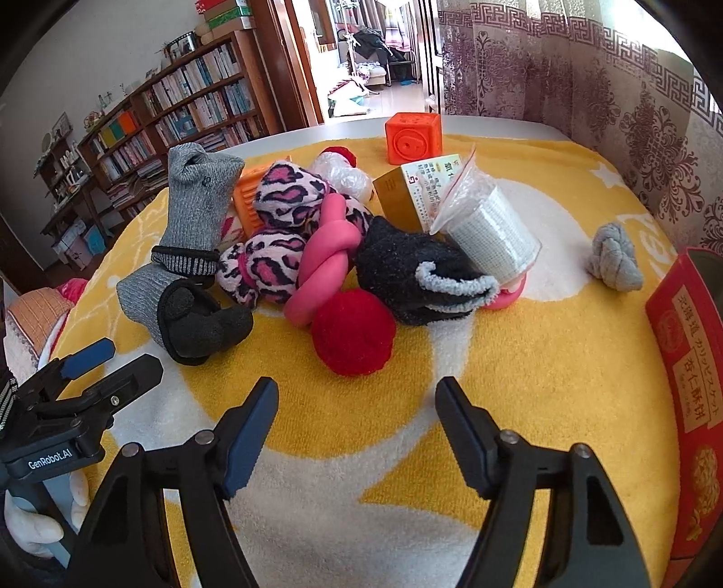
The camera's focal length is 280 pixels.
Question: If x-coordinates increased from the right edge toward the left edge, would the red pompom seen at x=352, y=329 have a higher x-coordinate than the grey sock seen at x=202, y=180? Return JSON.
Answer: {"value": "no"}

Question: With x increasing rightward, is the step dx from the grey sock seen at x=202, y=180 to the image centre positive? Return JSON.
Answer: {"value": "yes"}

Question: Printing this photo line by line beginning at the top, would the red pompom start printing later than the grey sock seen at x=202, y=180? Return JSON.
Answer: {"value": "yes"}

